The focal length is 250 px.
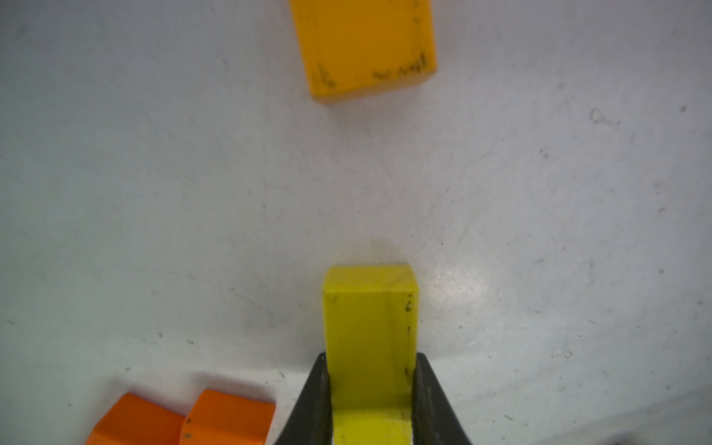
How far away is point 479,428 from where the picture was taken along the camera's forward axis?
11.1 cm

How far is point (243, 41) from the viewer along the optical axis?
62mm

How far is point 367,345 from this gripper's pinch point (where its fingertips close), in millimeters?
27

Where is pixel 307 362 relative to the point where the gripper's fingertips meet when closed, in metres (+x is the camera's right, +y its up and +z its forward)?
(-0.023, 0.001, 0.000)

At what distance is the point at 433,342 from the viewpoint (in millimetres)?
95

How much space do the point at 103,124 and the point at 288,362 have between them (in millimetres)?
89

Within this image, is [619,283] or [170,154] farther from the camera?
[619,283]

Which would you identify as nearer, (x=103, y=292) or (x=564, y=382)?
(x=103, y=292)

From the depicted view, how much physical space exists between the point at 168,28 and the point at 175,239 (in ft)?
0.172

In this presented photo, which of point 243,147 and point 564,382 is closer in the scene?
point 243,147

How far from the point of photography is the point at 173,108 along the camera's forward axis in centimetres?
6.6

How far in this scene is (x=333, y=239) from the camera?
0.262ft

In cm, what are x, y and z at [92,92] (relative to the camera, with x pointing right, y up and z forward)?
(-7.0, 3.1, 6.4)

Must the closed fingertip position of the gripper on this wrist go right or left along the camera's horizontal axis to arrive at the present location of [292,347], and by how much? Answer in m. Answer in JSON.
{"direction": "left", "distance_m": 0.028}

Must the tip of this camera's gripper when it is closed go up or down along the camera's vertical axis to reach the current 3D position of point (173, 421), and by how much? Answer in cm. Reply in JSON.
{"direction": "down", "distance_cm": 2.2}

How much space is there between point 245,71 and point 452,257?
78 mm

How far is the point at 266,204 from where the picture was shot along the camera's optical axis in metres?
0.075

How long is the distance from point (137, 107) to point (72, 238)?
0.147 ft

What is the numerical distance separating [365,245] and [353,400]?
4.6 cm

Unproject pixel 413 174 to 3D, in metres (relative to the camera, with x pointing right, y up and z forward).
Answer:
(0.013, 0.014, 0.074)

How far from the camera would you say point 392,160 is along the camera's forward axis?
0.073 metres

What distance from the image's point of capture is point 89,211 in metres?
0.073

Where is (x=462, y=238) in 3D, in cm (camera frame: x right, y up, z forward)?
(3.1, -0.4, 8.2)

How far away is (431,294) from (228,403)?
0.087m

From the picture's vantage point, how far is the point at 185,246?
78 millimetres
